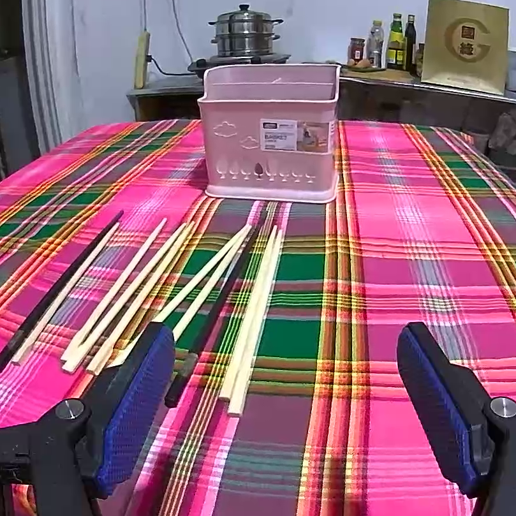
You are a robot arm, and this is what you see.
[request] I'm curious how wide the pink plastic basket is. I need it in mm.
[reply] approximately 140 mm
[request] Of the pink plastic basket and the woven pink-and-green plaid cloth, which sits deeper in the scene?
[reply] the pink plastic basket
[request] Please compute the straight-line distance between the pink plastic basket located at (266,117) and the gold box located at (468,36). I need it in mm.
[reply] approximately 1069 mm
